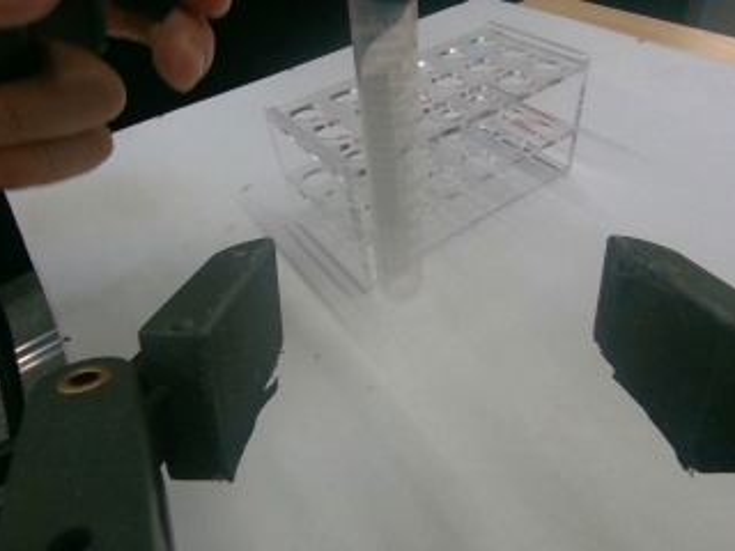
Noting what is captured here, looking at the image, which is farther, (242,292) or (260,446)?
(260,446)

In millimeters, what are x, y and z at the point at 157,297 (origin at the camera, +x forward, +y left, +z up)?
(278, 113, -12)

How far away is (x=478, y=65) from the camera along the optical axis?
0.890 ft

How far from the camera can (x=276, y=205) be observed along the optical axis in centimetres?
32.2

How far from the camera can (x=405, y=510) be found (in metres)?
0.179

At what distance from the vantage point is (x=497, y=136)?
26.3 centimetres

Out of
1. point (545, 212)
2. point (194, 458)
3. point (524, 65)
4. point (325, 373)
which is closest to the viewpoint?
point (194, 458)

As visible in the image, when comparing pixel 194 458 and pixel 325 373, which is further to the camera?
pixel 325 373

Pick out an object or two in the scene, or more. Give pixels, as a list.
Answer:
- clear rack (469, 104)
- tube (387, 150)

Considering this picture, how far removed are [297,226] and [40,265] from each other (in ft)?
0.513

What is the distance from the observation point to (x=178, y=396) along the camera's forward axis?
0.072 metres

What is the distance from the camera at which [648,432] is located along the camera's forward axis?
184 millimetres

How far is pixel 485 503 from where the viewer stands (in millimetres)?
176

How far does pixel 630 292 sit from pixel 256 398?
0.069 m

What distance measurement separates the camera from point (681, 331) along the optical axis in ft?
0.245

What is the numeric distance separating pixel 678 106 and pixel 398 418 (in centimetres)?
30.8

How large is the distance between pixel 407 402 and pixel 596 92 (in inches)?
11.63

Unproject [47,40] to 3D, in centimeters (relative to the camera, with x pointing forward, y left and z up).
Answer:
(15.3, 9.4, 6.9)
